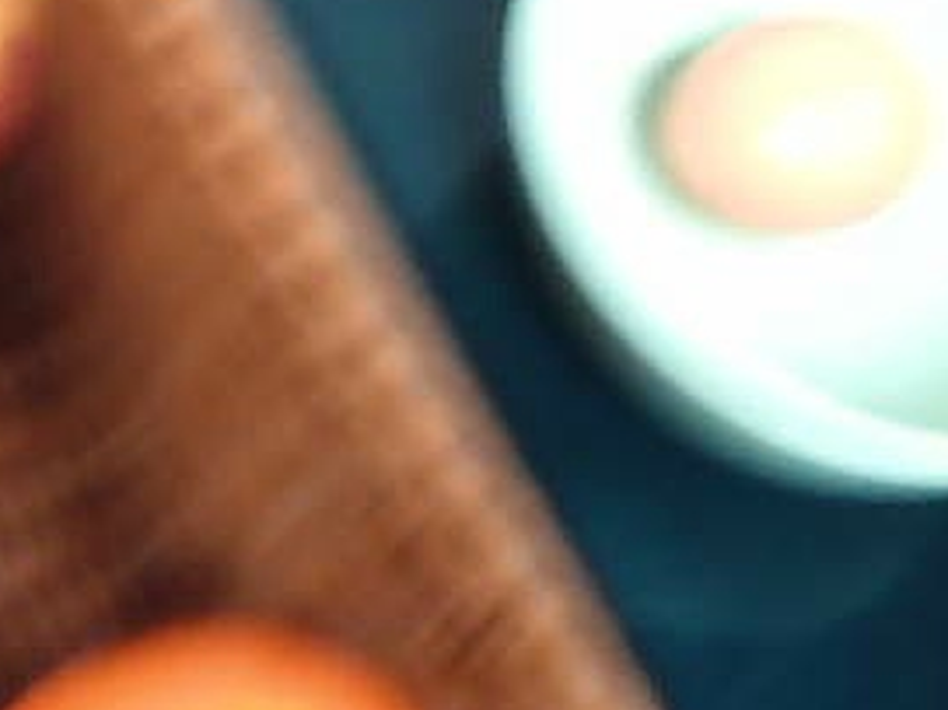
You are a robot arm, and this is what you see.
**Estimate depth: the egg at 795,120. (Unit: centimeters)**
33.1 cm.

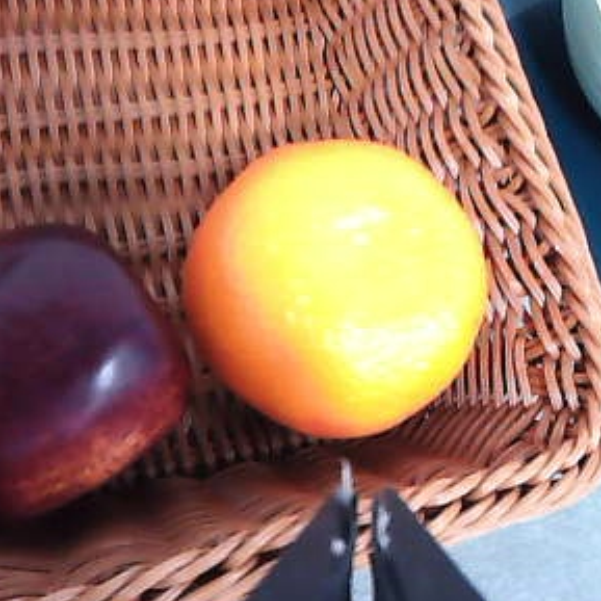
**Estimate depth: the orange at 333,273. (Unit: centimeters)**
22.0 cm.

